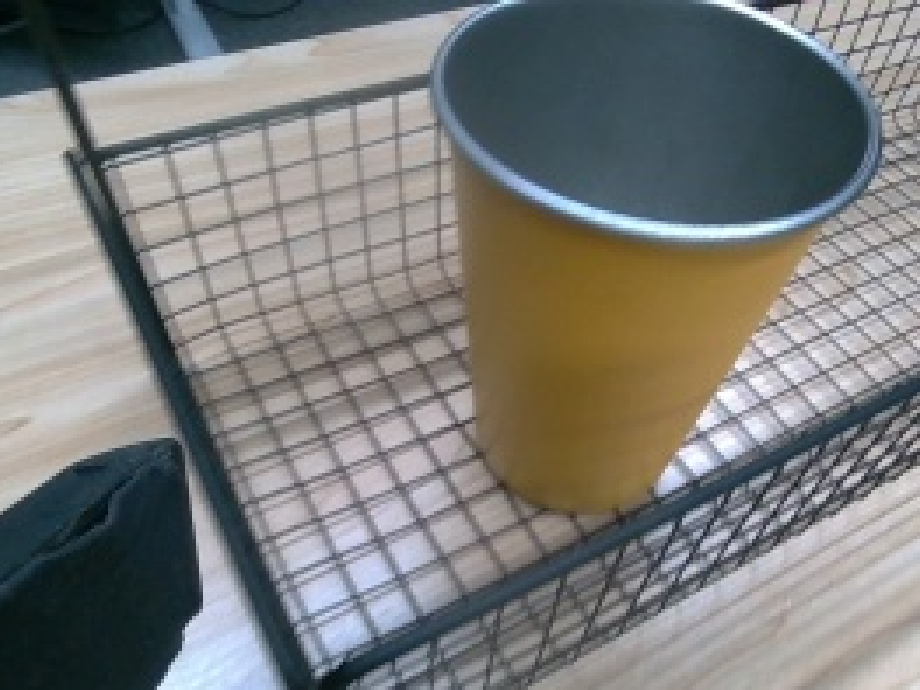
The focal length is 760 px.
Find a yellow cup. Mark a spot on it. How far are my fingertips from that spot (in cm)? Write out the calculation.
Where the fingertips would meet: pixel (554, 471), depth ≈ 11.4 cm
Yellow cup: pixel (641, 246), depth ≈ 12.1 cm
Forward = object depth - fingertip depth = 12.1 - 11.4 = 0.7 cm
Right of the fingertips ≈ 1.5 cm
Down from the fingertips ≈ -3.5 cm
Total distance = √(forward² + right² + down²) = √(0.7² + 1.5² + (-3.5)²) = 3.9 cm
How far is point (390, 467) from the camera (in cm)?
22.2
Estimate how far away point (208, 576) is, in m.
0.200
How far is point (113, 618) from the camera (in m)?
0.070
